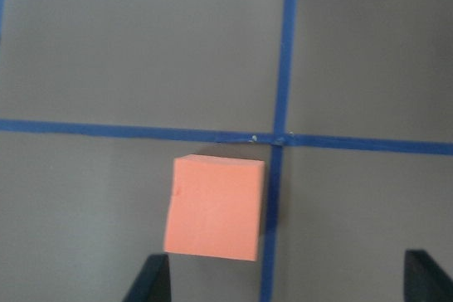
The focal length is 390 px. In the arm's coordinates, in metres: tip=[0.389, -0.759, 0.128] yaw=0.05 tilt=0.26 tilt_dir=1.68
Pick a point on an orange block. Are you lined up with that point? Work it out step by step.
Orange block: at (216, 195)
Going straight down, the gripper lands at: (276, 224)
Offset right in the image ~ -0.040 m
Offset up in the image ~ 0.025 m
Image right, in the arm's axes = (cos(yaw), sin(yaw)) = (cos(0.05), sin(0.05)) = (0.999, 0.050)
Image up, in the arm's axes = (-sin(yaw), cos(yaw)) = (-0.050, 0.999)
Move = offset right * image right + offset up * image up = -0.040 * (0.999, 0.050) + 0.025 * (-0.050, 0.999) = (-0.041, 0.023) m
Target = tip + move = (0.389, -0.759) + (-0.041, 0.023) = (0.348, -0.736) m
Length of the move = sqrt((-0.041)**2 + 0.023**2) = 0.047 m
Lined up (within 0.02 m)? 0.047 >= 0.02, so no
